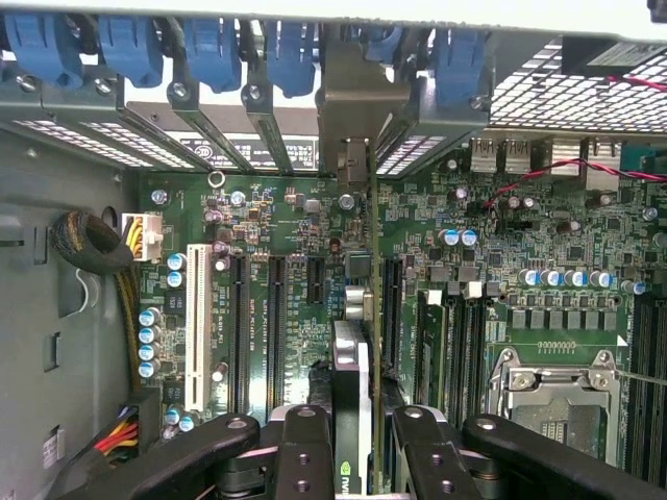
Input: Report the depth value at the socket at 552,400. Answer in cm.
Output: 22.7 cm.
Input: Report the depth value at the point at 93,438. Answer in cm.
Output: 19.1 cm.
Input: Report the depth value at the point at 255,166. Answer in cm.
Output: 20.7 cm.
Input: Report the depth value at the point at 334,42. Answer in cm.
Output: 10.8 cm.
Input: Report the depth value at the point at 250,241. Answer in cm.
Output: 22.2 cm.
